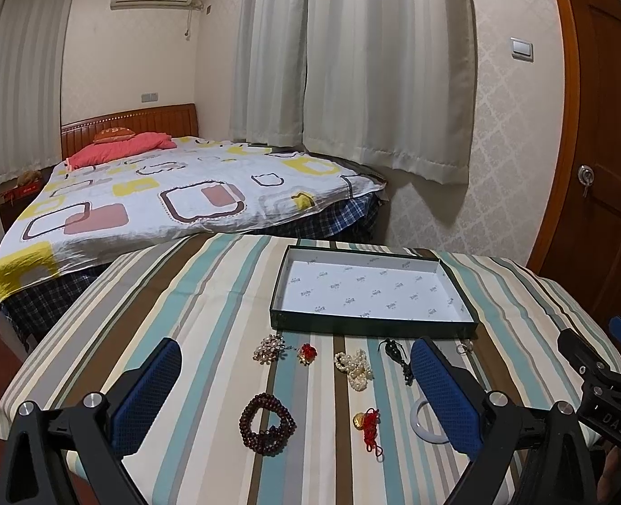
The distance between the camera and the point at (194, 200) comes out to 0.8 m.
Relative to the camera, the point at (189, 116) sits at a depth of 2.4 m.
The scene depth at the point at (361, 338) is 0.4 m.
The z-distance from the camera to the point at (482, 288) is 0.5 m.
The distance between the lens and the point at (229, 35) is 1.8 m.
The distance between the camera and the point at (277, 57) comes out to 1.3 m.
